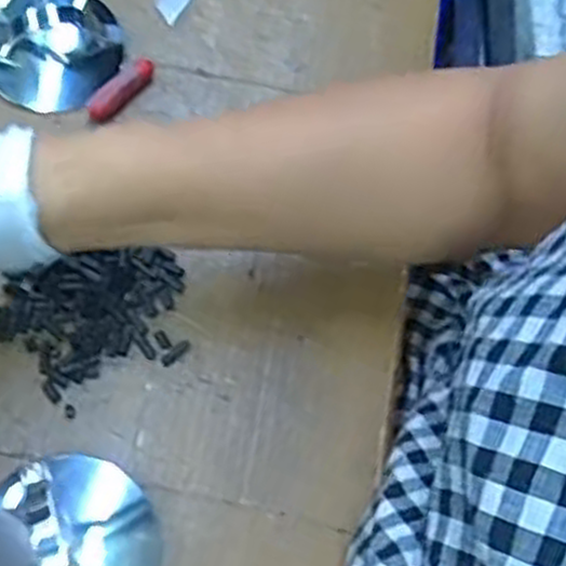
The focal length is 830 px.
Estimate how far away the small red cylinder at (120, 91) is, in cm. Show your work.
Opposite edges: (88, 120), (153, 62)
Actual size ≈ 4.9 cm
Size in pixels = √((153 − 88)² + (120 − 62)²) = 87 px
Distance = focal length × actual size / size in pixels = 830 × 4.9 / 87 = 46.7 cm
